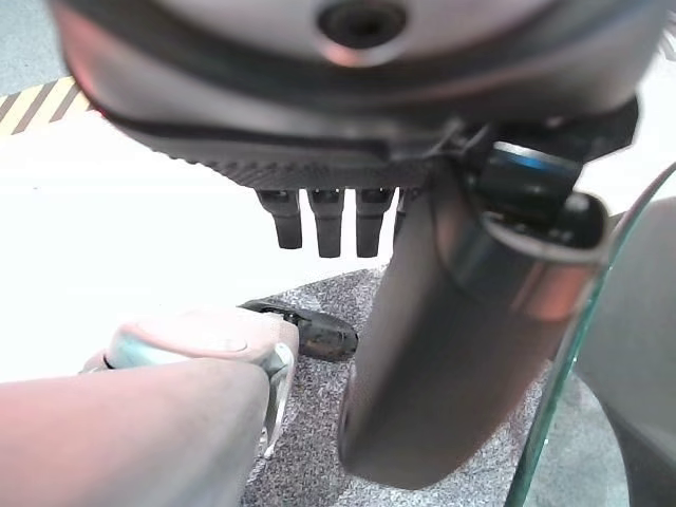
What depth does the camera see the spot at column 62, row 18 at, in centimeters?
~4.8cm.
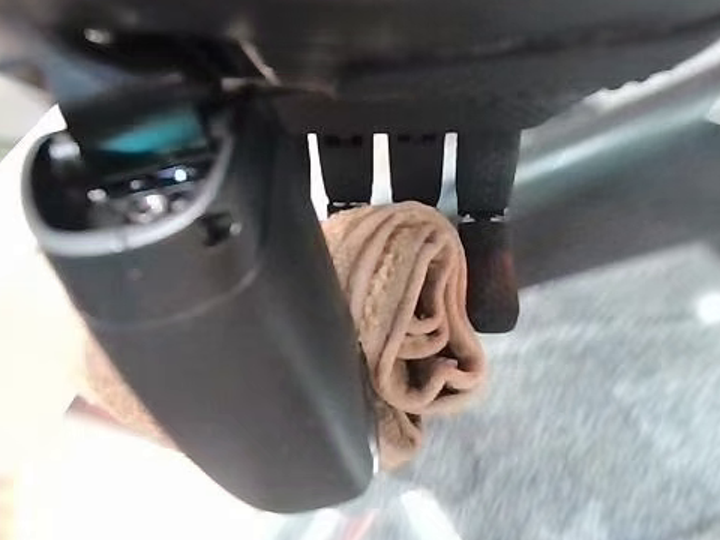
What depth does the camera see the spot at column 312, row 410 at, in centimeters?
~7.8cm.
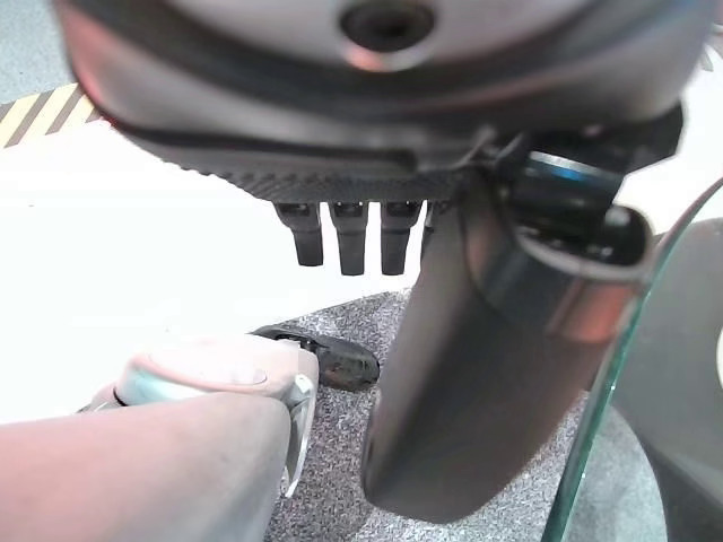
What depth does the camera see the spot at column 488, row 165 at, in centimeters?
~5.8cm.
